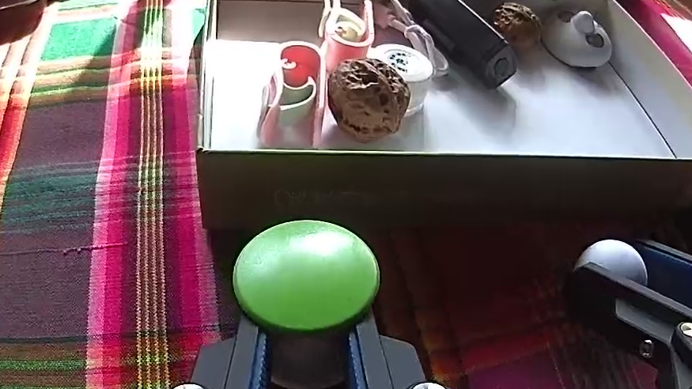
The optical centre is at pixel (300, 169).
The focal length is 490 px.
in camera coordinates (x forward, y right, z up), what is the position of the green-capped knob? use inches. (4.3, 0.0, -0.9)
